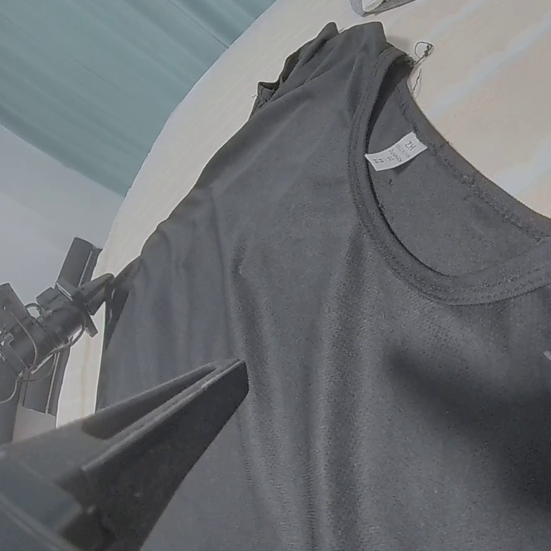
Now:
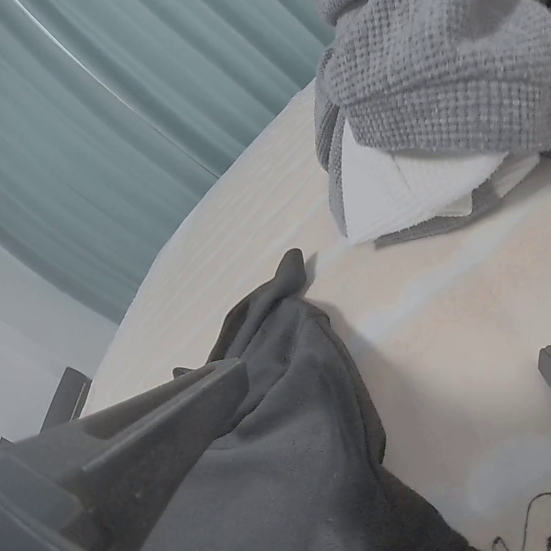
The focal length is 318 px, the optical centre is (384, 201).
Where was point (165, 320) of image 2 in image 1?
[203, 125]
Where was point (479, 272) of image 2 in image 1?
[418, 7]
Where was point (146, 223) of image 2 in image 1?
[154, 92]
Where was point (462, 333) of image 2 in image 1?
[407, 23]
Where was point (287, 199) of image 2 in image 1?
[315, 20]
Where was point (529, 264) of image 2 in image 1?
[437, 0]
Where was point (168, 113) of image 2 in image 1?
out of view
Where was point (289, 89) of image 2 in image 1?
out of view
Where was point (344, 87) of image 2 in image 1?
out of view
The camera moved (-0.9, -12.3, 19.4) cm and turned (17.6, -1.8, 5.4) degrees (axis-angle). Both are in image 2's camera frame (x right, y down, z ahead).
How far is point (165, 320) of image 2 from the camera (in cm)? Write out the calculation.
In image 1: (203, 125)
Lens distortion: too large to triangulate
Estimated depth ≈ 42.9 cm
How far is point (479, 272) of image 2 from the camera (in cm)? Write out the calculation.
In image 1: (418, 7)
Lens distortion: too large to triangulate
Estimated depth ≈ 12.2 cm
